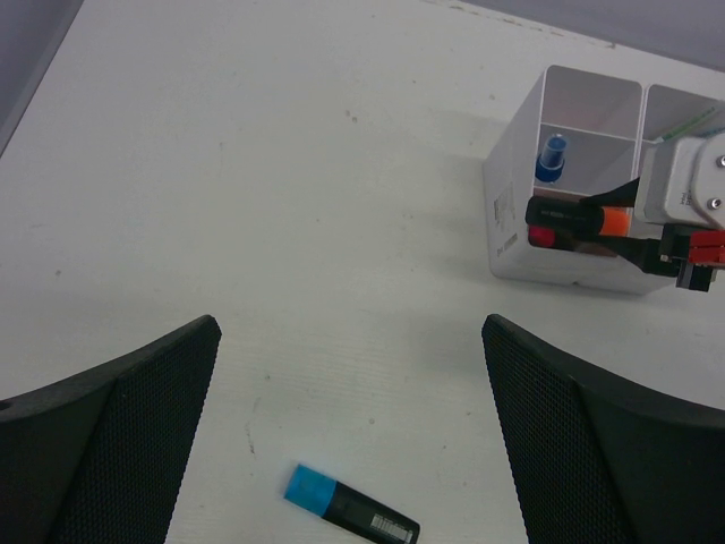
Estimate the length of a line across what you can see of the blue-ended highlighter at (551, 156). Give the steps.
Real size ≈ 4.1 cm
Endpoints: (545, 181), (557, 134)
Size in pixels = √((557 - 545)² + (181 - 134)²) = 49 px
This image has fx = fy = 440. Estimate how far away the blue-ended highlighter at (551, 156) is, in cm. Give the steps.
Depth = focal length × real size / size in pixels = 440 × 4.1 / 49 = 36.8 cm
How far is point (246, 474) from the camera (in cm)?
33.2
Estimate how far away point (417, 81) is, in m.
0.520
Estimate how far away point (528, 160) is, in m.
0.380
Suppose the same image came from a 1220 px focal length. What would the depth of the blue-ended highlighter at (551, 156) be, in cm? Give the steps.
Depth = focal length × real size / size in pixels = 1220 × 4.1 / 49 = 102.1 cm
